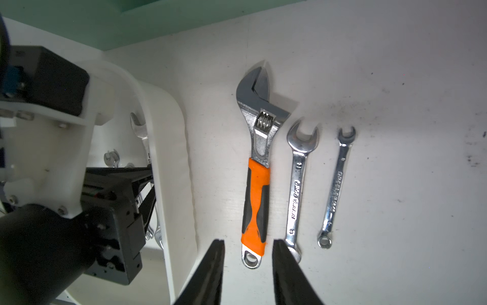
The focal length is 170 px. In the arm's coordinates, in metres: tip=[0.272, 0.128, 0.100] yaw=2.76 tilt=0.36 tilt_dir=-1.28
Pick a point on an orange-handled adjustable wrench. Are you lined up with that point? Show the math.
Orange-handled adjustable wrench: at (257, 190)
Going straight down, the gripper lands at: (263, 190)
Error right in the image ≈ -0.006 m
Error up in the image ≈ 0.000 m
Image right, in the arm's axes = (cos(yaw), sin(yaw)) = (cos(2.76), sin(2.76)) = (-0.928, 0.372)
Image up, in the arm's axes = (-sin(yaw), cos(yaw)) = (-0.372, -0.928)
Move = error right * image right + error up * image up = -0.006 * (-0.928, 0.372) + 0.000 * (-0.372, -0.928) = (0.006, -0.002) m
New position = tip + move = (0.272, 0.128) + (0.006, -0.002) = (0.278, 0.126) m
Length of the move = sqrt(0.006^2 + (-0.002)^2) = 0.006 m
Lined up (within 0.02 m)? 0.006 < 0.02, so yes
